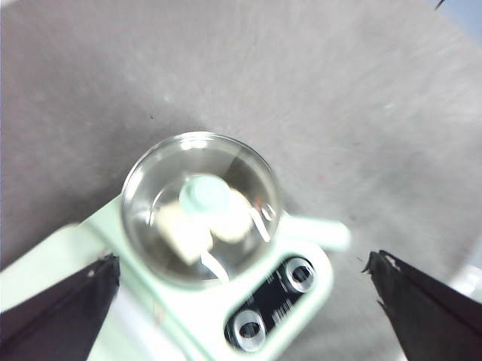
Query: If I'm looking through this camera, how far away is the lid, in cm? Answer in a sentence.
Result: That's 28.6 cm.
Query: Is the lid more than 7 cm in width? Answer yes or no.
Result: Yes.
